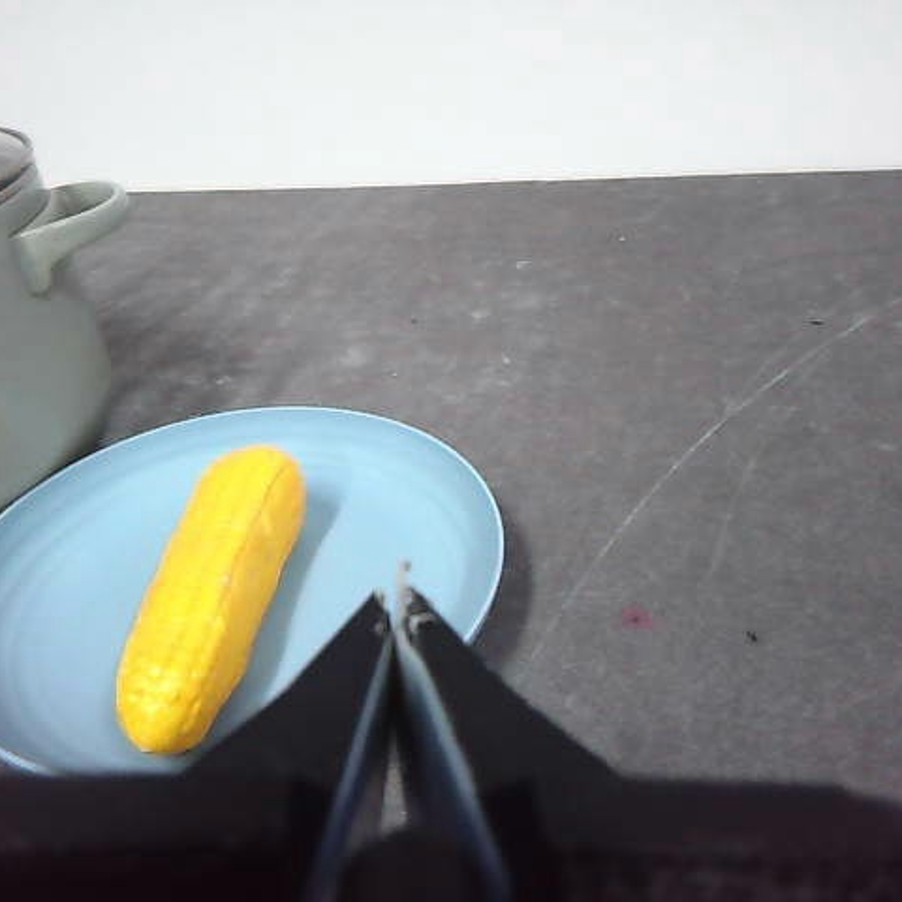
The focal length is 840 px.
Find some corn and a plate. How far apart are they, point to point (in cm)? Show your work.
Corn: at (215, 585), depth ≈ 27.3 cm
Plate: at (419, 498), depth ≈ 35.1 cm
Gap across the image ≈ 7.2 cm
Depth gap = 35.1 - 27.3 = 7.8 cm
Total distance = √(gap across the image² + depth gap²) = √(7.2² + 7.8²) = 10.6 cm
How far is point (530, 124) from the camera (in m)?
0.70
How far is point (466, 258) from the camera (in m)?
0.60
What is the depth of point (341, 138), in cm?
73.9
